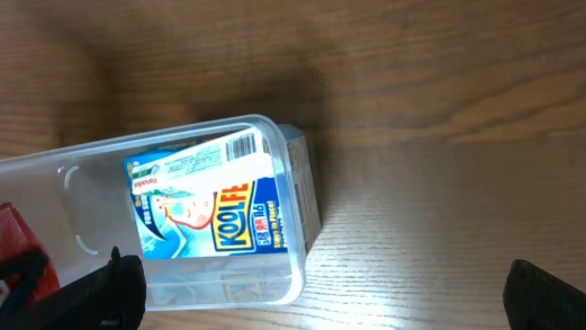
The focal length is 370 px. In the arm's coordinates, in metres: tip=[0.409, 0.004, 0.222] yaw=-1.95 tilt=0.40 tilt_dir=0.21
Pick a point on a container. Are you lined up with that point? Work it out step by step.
Container: pixel (65, 188)
Where the gripper would land: (385, 168)
Offset right in the picture ≈ -0.351 m
Offset up in the picture ≈ -0.038 m
Picture right, in the arm's axes = (cos(yaw), sin(yaw)) = (cos(-1.95), sin(-1.95)) = (-0.370, -0.929)
Picture up, in the arm's axes = (-sin(yaw), cos(yaw)) = (0.929, -0.370)
Move = offset right × picture right + offset up × picture up = -0.351 × (-0.370, -0.929) + (-0.038) × (0.929, -0.370) = (0.095, 0.340) m
New position = tip + move = (0.409, 0.004) + (0.095, 0.340) = (0.504, 0.344) m
Length of the move = √(0.095² + 0.340²) = 0.353 m
Lined up (within 0.02 m)? 0.353 ≥ 0.02, so no
